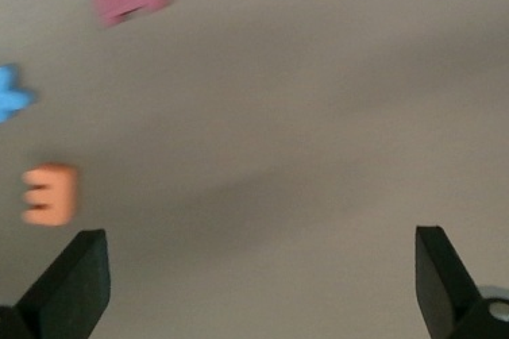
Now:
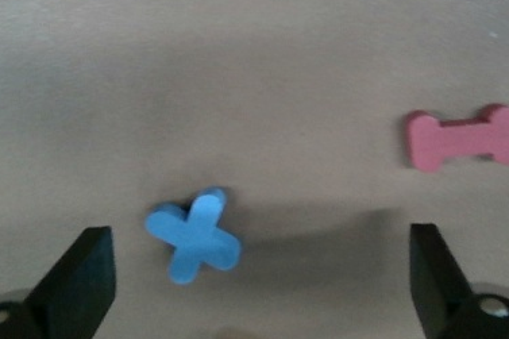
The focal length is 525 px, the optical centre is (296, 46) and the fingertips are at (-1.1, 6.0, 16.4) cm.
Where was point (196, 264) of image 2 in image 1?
[0, 109]
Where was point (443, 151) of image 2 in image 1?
[112, 12]
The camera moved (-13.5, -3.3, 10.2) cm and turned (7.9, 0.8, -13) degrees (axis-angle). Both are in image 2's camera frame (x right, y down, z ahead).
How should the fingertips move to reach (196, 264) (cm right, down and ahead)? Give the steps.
In image 1: (0, 109)
Lens distortion: small
Corrected for the turn = (0, 109) rotated by (-7.9, -0.8, 13) degrees = (-30, 113)
Parallax in x = -30 - 196 = -226 px
Pixels from centre = -30 - 296 = -326 px
Depth = (focal length × move right - pixels from centre × move ahead) / parallax = (525 × (-13.5) - (-326) × 10.2) / (-226) = (-7087.5 - (-3325.2)) / (-226) = -3762.3 / (-226) = 16.6 cm
Right of the camera = (x - centre x) × depth / focal length = (196 - 296) × 16.6 / 525 = -3.2 cm
Down from the camera = (y - centre y) × depth / focal length = (264 - 46) × 16.6 / 525 = 6.9 cm
Offset = (right, down, depth) - fingertips = (-3.2, 6.9, 16.6) - (-1.1, 6.0, 16.4) = (-2.1, 0.9, 0.2) cm
Is that point where the fingertips would close? maybe
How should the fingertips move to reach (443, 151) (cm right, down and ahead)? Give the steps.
In image 1: (112, 12)
Lens distortion: small
Corrected for the turn = (112, 12) rotated by (-7.9, -0.8, 13) degrees = (109, 42)
Parallax in x = 109 - 443 = -334 px
Pixels from centre = 109 - 296 = -187 px
Depth = (focal length × move right - pixels from centre × move ahead) / parallax = (525 × (-13.5) - (-187) × 10.2) / (-334) = (-7087.5 - (-1907.4)) / (-334) = -5180.1 / (-334) = 15.5 cm
Right of the camera = (x - centre x) × depth / focal length = (443 - 296) × 15.5 / 525 = 4.3 cm
Down from the camera = (y - centre y) × depth / focal length = (151 - 46) × 15.5 / 525 = 3.1 cm
Offset = (right, down, depth) - fingertips = (4.3, 3.1, 15.5) - (-1.1, 6.0, 16.4) = (5.4, -2.9, -0.9) cm
Is that point where the fingertips would close? no
